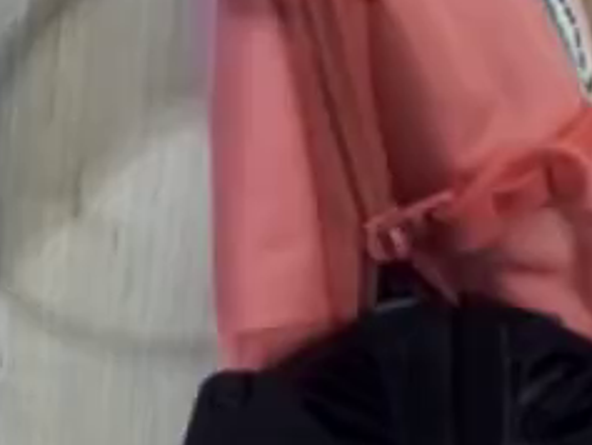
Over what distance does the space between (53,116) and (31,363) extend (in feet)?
0.249

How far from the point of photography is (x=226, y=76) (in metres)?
0.177

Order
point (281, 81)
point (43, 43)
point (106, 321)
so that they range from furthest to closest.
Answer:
point (106, 321), point (43, 43), point (281, 81)

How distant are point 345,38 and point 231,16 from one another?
0.071ft

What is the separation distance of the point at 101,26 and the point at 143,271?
6.6 centimetres

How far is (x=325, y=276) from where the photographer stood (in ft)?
0.580

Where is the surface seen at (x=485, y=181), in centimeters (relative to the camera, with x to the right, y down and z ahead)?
(3.7, -0.8, 17.7)

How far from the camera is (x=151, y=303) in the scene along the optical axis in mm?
266

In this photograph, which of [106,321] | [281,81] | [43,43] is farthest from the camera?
[106,321]

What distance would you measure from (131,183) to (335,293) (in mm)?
95

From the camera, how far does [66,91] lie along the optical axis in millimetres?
248

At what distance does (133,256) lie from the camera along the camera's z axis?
10.32 inches

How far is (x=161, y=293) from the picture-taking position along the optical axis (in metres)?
0.264

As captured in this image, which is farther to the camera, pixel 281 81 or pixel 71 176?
pixel 71 176

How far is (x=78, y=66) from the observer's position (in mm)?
245

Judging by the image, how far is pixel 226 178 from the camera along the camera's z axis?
0.588 feet

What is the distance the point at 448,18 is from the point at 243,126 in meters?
0.044

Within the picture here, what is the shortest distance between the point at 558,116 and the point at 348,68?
0.046m

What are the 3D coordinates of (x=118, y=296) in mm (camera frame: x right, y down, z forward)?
(-49, 21, 267)

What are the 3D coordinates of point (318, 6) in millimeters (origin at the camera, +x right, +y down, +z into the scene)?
(5, -39, 171)

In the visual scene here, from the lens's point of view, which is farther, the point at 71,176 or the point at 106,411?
the point at 106,411

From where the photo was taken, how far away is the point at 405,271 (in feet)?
0.581

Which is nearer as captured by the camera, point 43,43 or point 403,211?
point 403,211
